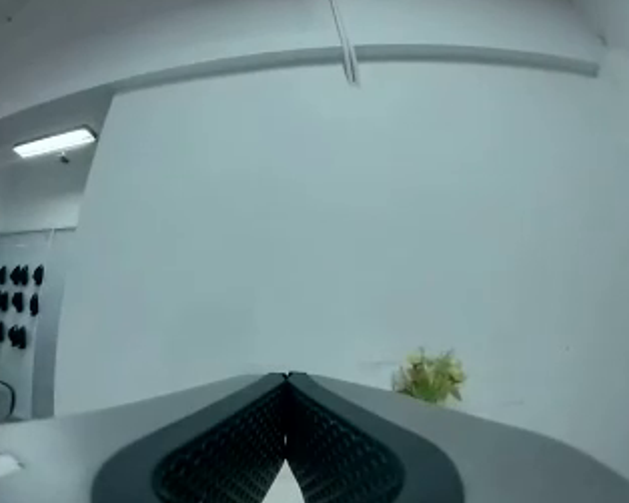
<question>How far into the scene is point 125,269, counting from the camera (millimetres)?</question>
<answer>829 millimetres</answer>
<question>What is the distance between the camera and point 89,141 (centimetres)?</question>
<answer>239.4 centimetres</answer>
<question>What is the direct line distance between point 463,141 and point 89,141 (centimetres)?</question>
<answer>316.0 centimetres</answer>
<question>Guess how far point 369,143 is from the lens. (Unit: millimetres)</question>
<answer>931 millimetres</answer>
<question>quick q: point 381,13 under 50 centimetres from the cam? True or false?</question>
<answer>false</answer>
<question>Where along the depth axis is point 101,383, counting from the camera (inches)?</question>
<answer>28.8 inches</answer>
